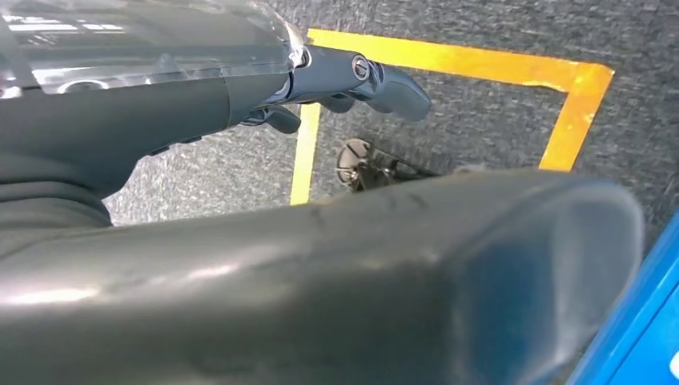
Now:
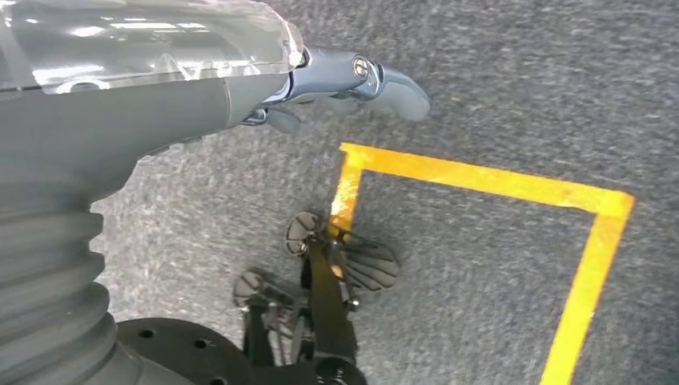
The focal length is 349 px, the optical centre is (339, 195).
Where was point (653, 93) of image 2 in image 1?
out of view
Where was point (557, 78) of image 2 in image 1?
out of view
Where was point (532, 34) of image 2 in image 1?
out of view
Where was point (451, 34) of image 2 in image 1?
out of view
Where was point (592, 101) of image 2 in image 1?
out of view
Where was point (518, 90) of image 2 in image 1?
out of view
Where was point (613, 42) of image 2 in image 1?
out of view
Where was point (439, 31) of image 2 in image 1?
out of view
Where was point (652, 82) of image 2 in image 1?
out of view
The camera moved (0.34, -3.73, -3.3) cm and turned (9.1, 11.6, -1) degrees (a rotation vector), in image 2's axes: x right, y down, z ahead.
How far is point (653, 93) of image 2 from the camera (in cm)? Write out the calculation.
Same point in image 1: out of view, so can't triangulate
Depth by eye ≈ 47.6 cm
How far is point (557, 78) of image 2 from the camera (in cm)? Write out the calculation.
Same point in image 1: out of view, so can't triangulate
Depth by eye ≈ 49.9 cm
